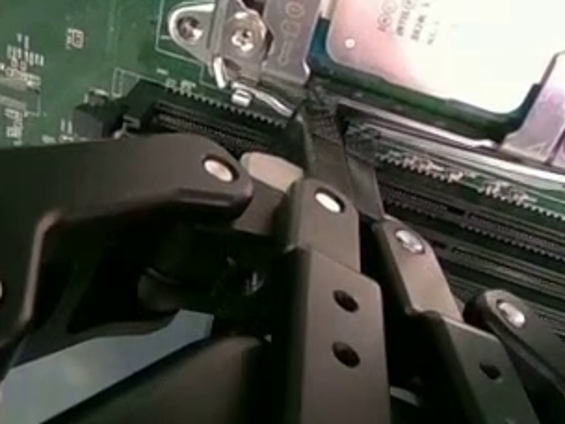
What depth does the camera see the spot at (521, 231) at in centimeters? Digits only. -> 16.0
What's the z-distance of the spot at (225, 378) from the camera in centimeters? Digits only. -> 8.1
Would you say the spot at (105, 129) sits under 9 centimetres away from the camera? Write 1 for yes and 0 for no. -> 0
